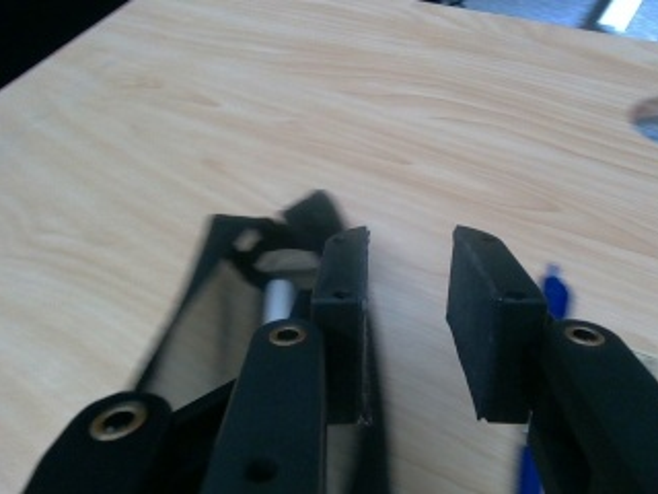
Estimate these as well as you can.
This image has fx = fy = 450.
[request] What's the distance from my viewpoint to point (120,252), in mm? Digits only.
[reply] 306
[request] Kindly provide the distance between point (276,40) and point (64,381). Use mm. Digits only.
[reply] 327
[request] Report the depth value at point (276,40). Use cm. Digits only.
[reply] 42.0
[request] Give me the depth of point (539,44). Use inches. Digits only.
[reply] 13.5
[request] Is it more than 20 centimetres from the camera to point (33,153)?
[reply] yep
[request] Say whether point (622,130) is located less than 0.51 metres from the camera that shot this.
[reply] yep
